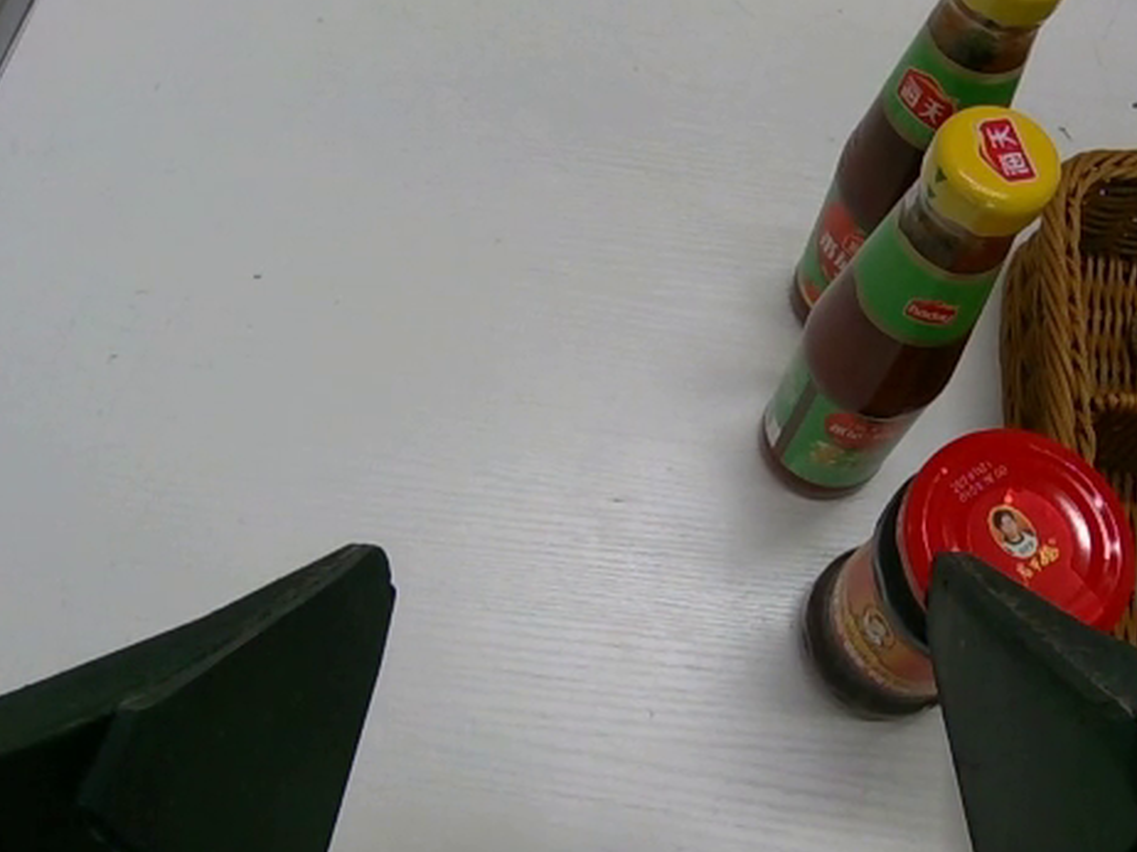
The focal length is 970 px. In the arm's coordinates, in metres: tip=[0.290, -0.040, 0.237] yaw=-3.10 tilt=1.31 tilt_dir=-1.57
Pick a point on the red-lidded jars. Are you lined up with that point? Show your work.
Red-lidded jars: pixel (1025, 508)
Where the gripper would land, going straight down: (581, 755)
Offset right in the image: about 0.111 m
Offset up in the image: about 0.050 m
Image right, in the arm's axes = (cos(yaw), sin(yaw)) = (cos(-3.10), sin(-3.10)) = (-0.999, -0.042)
Image up, in the arm's axes = (-sin(yaw), cos(yaw)) = (0.042, -0.999)
Move = offset right * image right + offset up * image up = 0.111 * (-0.999, -0.042) + 0.050 * (0.042, -0.999) = (-0.109, -0.055) m
New position = tip + move = (0.290, -0.040) + (-0.109, -0.055) = (0.181, -0.095) m
Length of the move = sqrt((-0.109)^2 + (-0.055)^2) = 0.122 m
Lined up (within 0.02 m)? 0.122 >= 0.02, so no
